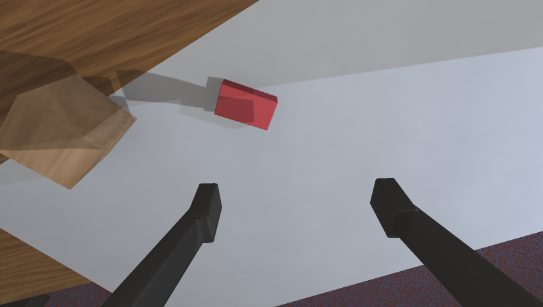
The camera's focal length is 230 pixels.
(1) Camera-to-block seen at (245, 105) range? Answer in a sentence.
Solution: Measured from the camera, the block seen at (245, 105) is 174 millimeters away.
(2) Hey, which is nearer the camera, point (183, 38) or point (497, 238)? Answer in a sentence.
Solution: Of point (183, 38) and point (497, 238), the one in front from the camera's view is point (183, 38).
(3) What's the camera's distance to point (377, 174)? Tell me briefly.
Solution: The camera is separated from point (377, 174) by 230 millimeters.
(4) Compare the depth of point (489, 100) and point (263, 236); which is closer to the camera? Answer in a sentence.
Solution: Of point (263, 236) and point (489, 100), the one nearer the lens is point (489, 100).
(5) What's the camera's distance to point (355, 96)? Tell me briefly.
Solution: The distance from the camera to point (355, 96) is 187 millimeters.
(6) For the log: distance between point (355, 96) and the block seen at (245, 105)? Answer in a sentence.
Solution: From point (355, 96) to the block seen at (245, 105) it is 87 millimeters.
